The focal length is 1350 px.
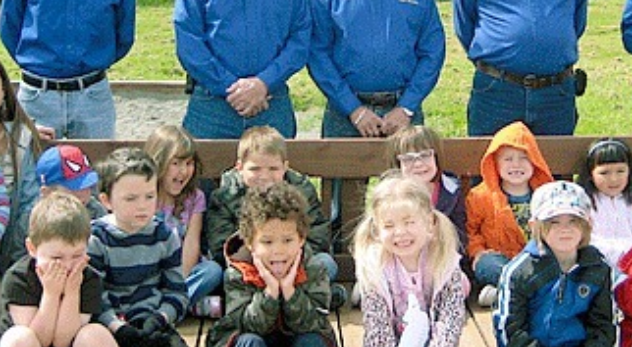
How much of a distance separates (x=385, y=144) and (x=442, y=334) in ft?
4.16

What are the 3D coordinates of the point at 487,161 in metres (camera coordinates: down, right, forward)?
(-0.05, 0.72, 5.62)

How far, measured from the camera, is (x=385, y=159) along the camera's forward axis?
567 centimetres

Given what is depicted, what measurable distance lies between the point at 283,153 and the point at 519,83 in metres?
1.44

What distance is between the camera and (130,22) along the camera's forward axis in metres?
6.51

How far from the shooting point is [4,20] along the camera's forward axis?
21.2 ft

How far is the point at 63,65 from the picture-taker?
20.6ft

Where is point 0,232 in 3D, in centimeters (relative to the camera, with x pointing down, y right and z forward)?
(23, -123, 530)

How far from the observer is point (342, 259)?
5885mm

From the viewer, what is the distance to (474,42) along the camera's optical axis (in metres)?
6.32

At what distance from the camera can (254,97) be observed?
608 centimetres

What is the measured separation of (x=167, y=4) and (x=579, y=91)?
14.1 m

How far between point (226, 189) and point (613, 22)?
42.3ft

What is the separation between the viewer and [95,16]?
635 cm

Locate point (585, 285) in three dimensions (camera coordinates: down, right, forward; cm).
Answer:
(39, 94, 469)

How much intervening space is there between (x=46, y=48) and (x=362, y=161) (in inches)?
64.7

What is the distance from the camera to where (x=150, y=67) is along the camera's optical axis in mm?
14025

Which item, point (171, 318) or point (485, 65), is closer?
point (171, 318)

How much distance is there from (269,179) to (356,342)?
2.36ft

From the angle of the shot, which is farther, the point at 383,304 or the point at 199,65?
the point at 199,65

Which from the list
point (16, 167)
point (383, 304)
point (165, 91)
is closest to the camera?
point (383, 304)

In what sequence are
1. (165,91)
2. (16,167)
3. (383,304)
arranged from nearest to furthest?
1. (383,304)
2. (16,167)
3. (165,91)

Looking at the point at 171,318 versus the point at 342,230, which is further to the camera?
the point at 342,230
